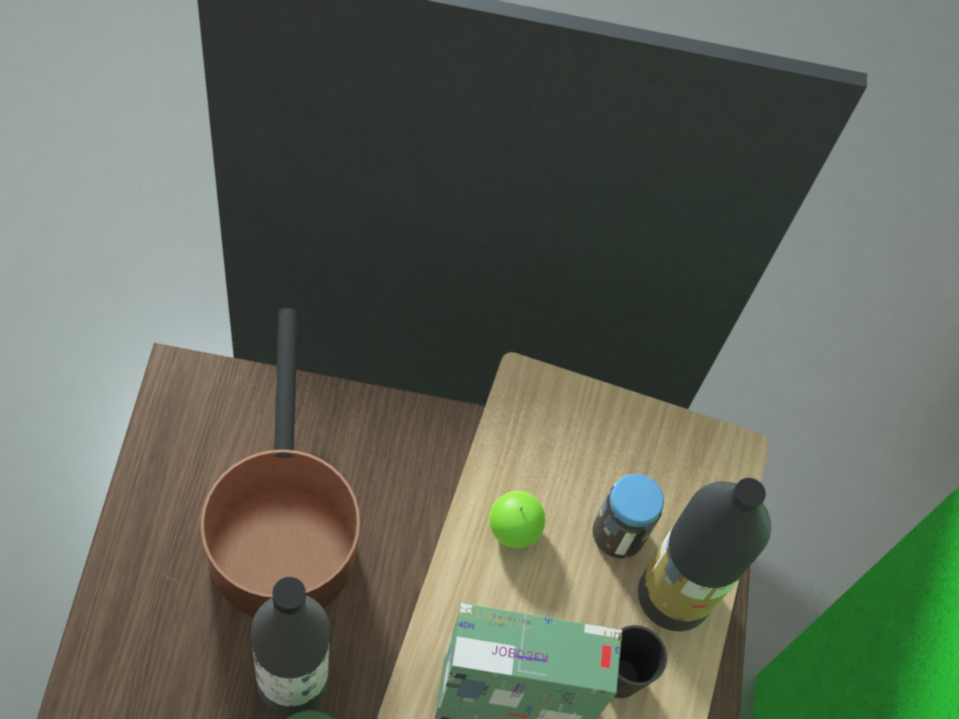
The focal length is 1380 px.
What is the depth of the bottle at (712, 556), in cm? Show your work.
Actual size ≈ 8.6 cm
Edge pixels: (674, 524), (739, 579)
Size in the image = √((739 − 674)² + (579 − 524)²) = 85 px
Depth = focal length × actual size / size in the image = 1380 × 8.6 / 85 = 139.6 cm
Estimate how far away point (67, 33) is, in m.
2.981
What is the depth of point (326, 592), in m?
1.501
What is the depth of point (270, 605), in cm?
132.1
